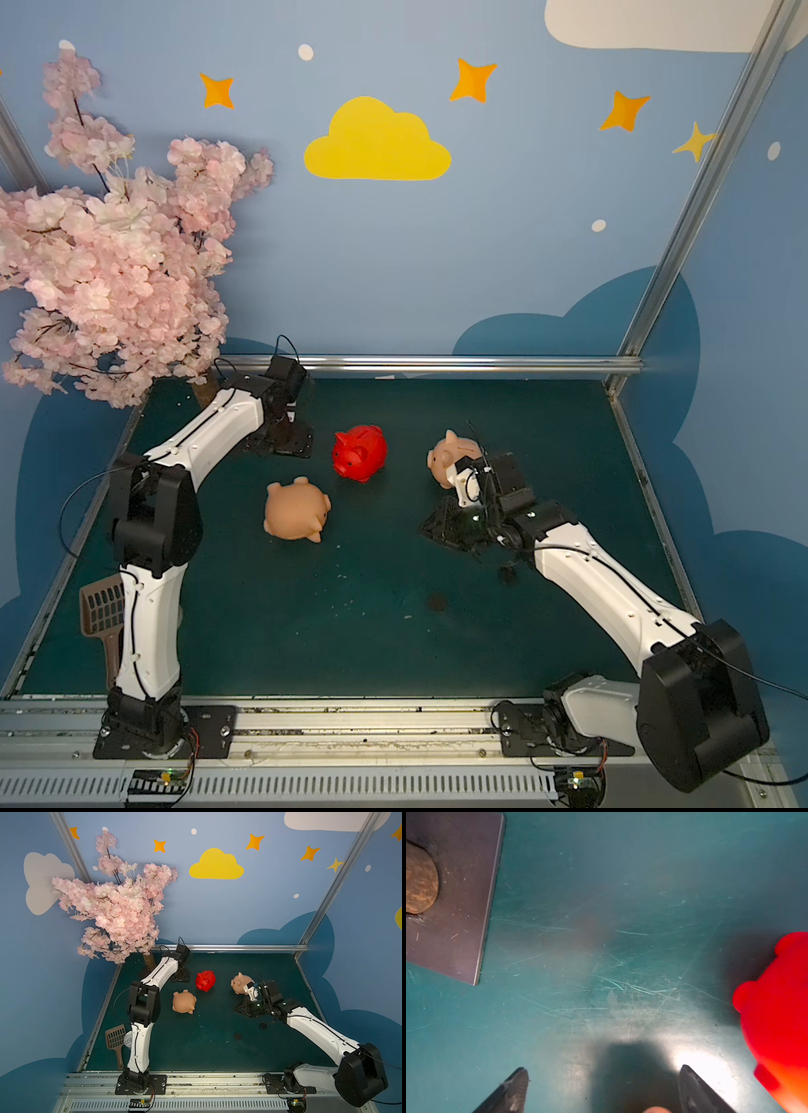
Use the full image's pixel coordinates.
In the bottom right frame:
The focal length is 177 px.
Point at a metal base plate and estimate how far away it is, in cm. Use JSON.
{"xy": [460, 907], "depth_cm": 16.6}
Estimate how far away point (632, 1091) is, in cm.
17.7
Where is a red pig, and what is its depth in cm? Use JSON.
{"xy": [800, 1017], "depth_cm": 9.1}
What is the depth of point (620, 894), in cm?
15.1
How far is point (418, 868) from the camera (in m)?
0.15
